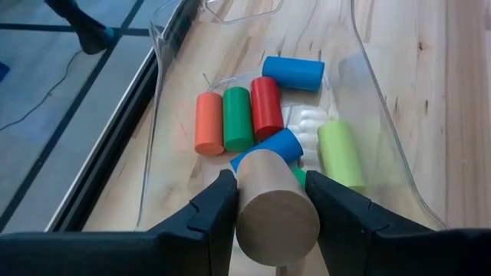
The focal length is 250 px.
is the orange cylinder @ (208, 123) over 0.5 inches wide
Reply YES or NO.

YES

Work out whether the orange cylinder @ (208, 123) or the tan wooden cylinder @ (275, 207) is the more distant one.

The orange cylinder

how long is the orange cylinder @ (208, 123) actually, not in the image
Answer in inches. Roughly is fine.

3 inches

